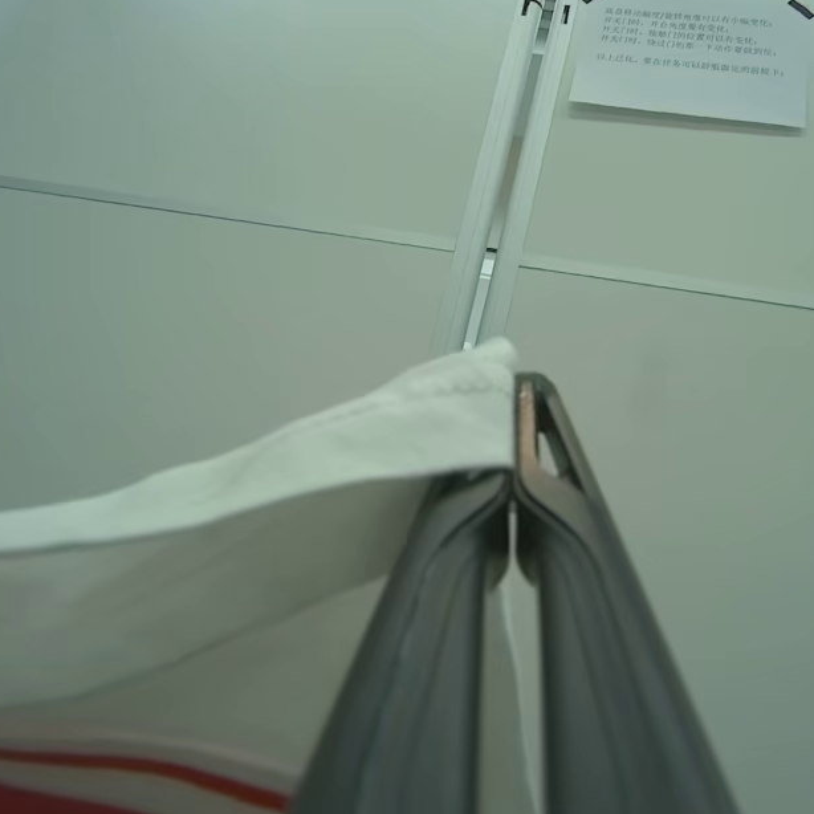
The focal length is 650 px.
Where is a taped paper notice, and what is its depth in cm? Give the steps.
Pixel: (690, 61)
Opposite edges: (578, 39), (806, 69)
Size in the image = sqrt((806 - 578)^2 + (69 - 39)^2) = 230 px
Actual size ≈ 30.6 cm
Distance from the camera = focal length * actual size / size in the image = 650 * 30.6 / 230 = 86.5 cm
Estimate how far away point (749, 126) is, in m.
0.832
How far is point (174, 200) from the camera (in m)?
0.828
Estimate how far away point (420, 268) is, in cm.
78.0
